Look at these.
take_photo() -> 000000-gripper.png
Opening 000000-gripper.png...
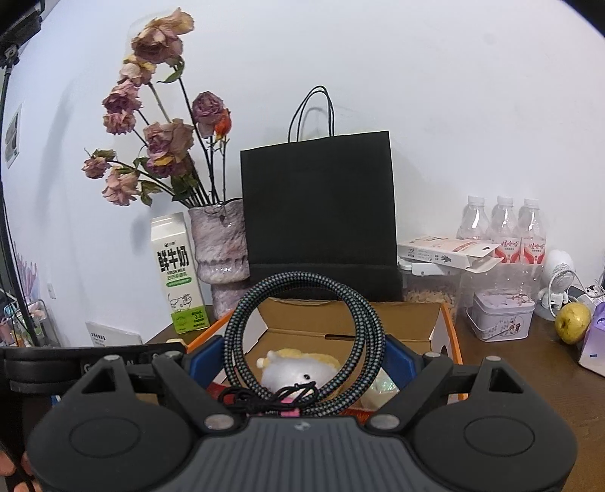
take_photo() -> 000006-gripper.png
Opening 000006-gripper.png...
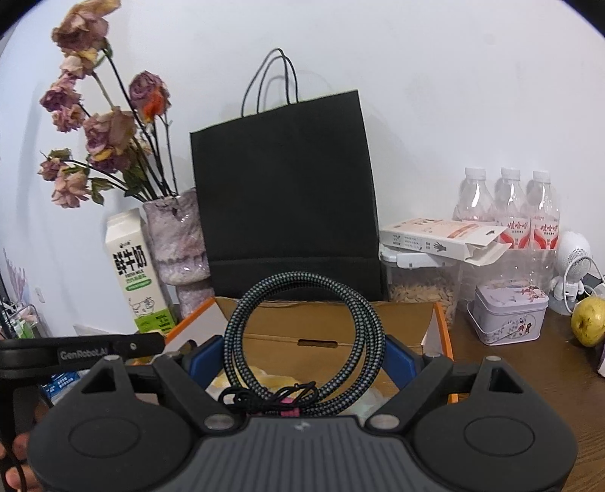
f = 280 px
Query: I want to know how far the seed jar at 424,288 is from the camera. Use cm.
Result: 35.1 centimeters or so.
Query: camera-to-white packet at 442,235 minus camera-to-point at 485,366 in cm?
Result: The white packet at 442,235 sits 22.4 centimeters further back.
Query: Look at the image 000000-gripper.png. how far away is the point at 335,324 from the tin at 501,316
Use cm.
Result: Roughly 27.8 centimeters.
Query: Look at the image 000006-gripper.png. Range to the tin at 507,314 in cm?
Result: The tin at 507,314 sits about 28.9 centimeters away.
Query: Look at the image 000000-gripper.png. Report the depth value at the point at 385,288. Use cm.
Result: I'd say 42.5 centimeters.
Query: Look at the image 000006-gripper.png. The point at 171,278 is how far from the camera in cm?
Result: 42.8 centimeters.
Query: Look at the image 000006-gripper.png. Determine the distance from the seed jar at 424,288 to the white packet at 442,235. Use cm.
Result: It's about 8.3 centimeters.
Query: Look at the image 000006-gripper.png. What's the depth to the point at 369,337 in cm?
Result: Estimated at 13.0 centimeters.
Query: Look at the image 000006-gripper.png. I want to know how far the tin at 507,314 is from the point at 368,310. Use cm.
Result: I'd say 27.7 centimeters.
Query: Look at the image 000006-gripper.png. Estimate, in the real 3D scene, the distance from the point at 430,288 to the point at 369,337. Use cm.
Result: Estimated: 25.8 centimeters.
